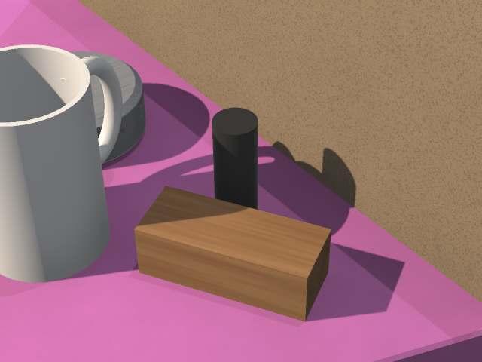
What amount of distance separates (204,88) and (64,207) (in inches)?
7.11

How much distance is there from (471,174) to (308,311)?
0.346 ft

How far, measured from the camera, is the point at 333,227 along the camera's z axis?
53.4 centimetres

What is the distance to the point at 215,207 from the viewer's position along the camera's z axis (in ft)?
1.64

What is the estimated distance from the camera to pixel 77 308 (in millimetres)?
489

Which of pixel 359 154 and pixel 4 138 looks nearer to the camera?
pixel 4 138

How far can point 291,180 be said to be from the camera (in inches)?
22.28

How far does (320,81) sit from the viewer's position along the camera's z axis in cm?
52.3

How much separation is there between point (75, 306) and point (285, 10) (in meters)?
0.19

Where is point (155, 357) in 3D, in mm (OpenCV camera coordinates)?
(-42, 85, 465)

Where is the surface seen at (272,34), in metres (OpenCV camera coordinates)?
(0.018, -0.083, 0.541)

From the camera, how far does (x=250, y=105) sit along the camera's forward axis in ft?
1.94

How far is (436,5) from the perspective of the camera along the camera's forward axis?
429 millimetres

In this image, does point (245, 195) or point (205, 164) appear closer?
point (245, 195)

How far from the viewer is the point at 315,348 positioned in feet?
1.53

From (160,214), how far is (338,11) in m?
0.14

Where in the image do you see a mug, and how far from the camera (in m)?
(53, 161), 0.458 m

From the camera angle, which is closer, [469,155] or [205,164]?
[469,155]
